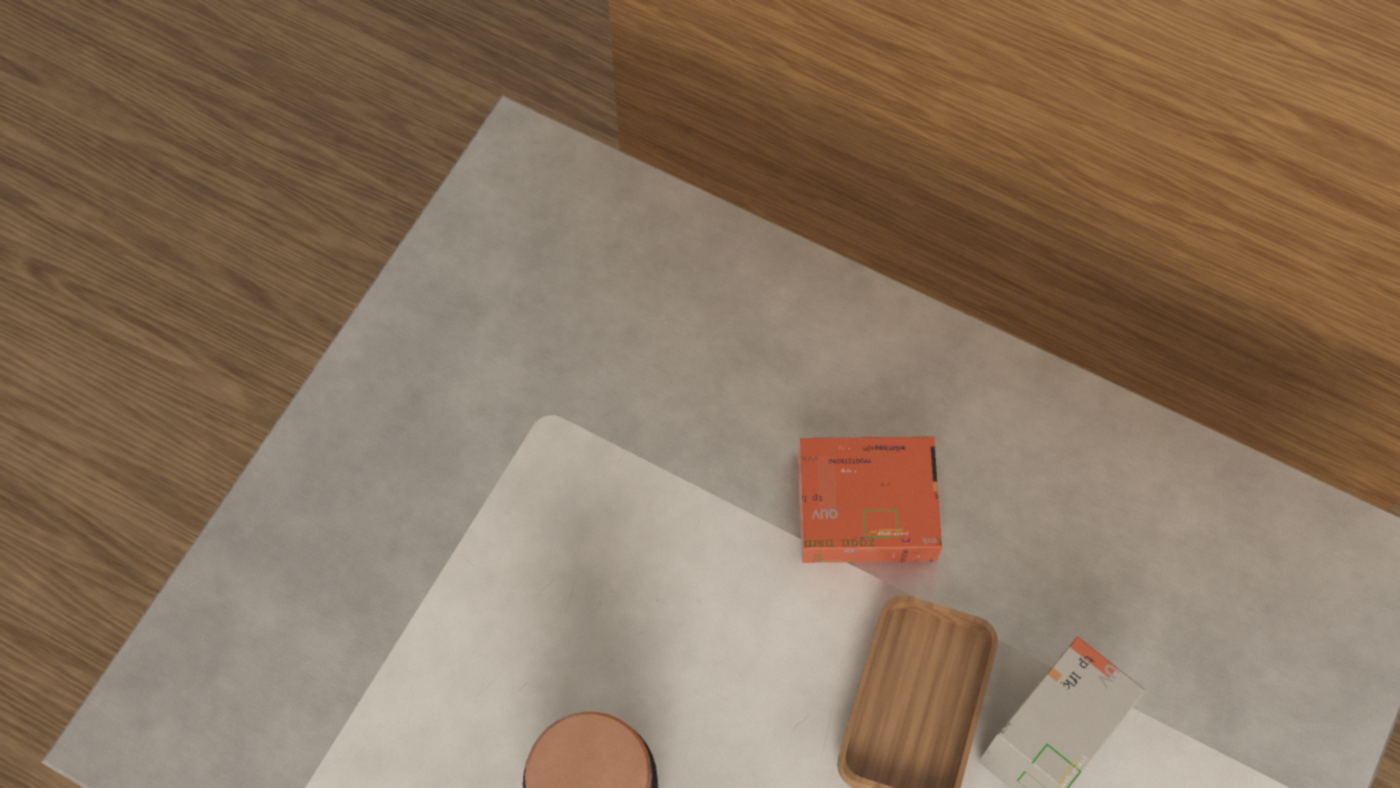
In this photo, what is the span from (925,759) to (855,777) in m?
0.049

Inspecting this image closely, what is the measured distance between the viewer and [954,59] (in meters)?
1.234

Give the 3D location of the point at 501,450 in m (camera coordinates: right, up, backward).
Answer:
(-0.129, -0.037, -1.142)

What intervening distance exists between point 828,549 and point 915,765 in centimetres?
14.0

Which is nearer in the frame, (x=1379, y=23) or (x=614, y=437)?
(x=1379, y=23)

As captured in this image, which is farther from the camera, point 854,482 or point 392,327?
point 392,327

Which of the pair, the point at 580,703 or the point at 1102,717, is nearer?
the point at 1102,717

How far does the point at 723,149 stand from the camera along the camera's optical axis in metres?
1.504

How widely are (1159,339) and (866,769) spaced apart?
521 millimetres

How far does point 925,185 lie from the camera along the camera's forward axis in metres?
1.392

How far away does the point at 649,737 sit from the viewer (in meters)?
1.066

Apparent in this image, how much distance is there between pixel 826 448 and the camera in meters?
1.112

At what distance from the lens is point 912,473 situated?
110.5cm

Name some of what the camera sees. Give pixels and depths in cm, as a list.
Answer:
- box [1062,721]: 99.6 cm

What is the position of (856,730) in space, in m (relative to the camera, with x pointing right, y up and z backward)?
(0.095, -0.204, -1.065)

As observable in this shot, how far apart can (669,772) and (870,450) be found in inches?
9.28

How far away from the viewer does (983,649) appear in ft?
3.561

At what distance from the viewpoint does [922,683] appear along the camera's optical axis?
1.077 m
